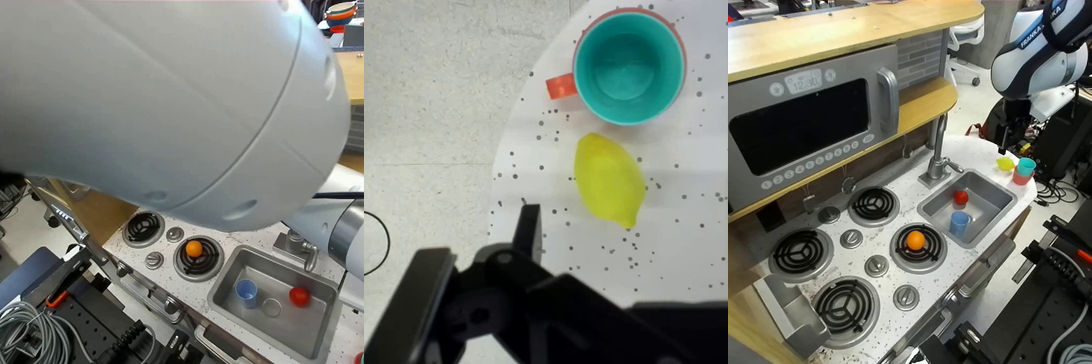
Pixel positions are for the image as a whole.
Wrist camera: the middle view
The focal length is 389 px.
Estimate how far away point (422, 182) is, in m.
0.873
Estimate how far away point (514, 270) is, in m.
0.108
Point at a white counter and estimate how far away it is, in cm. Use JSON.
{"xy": [693, 242], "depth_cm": 25.8}
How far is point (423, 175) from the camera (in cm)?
87.0
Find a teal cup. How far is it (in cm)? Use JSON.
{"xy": [626, 70], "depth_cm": 23.6}
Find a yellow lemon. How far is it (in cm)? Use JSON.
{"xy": [608, 180], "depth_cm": 22.1}
